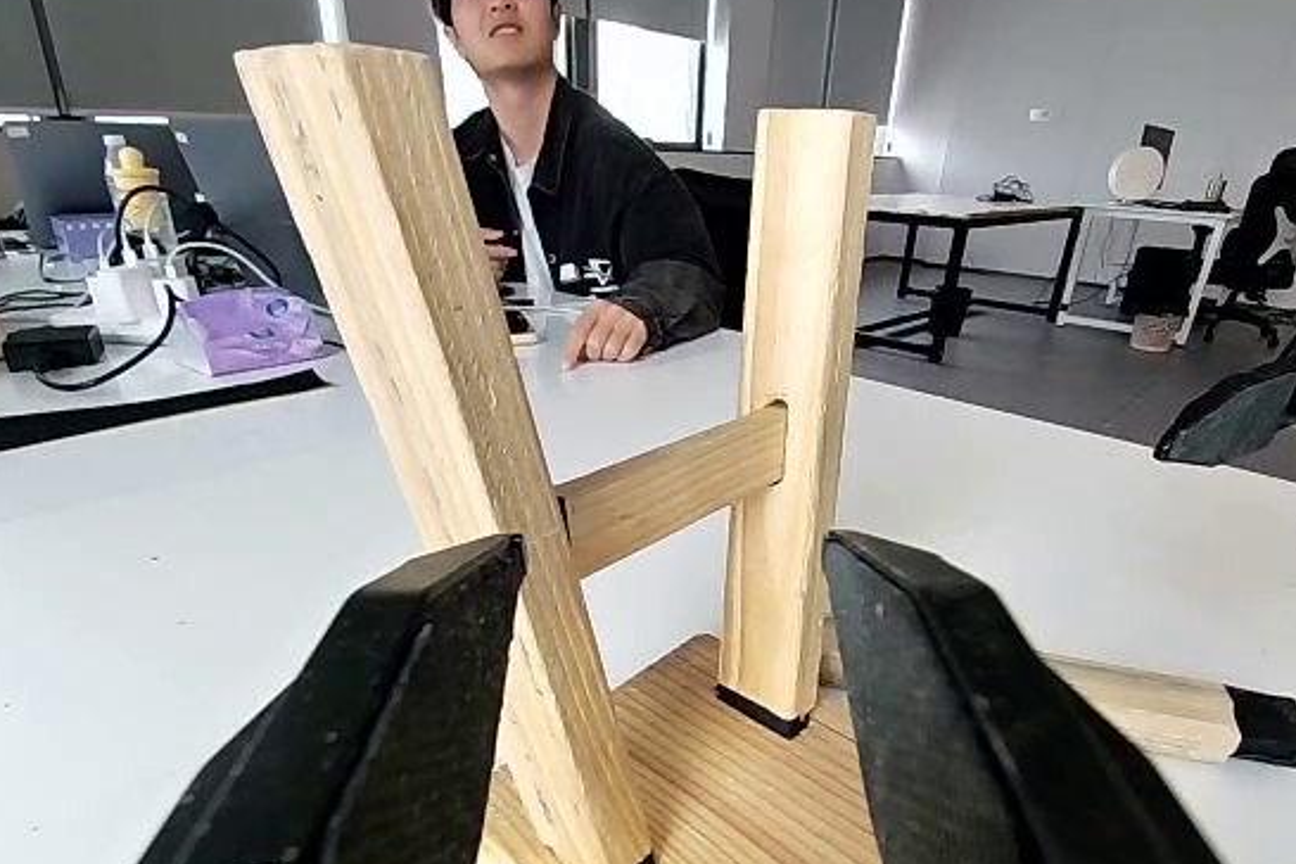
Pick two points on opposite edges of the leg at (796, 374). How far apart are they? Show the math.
Actual size ≈ 19.8 cm
Edges: (770, 724), (817, 111)
Size in the image = √((817 − 770)² + (724 − 111)²) = 615 px
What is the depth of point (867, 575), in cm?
8.5
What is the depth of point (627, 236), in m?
1.023
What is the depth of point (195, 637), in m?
0.335
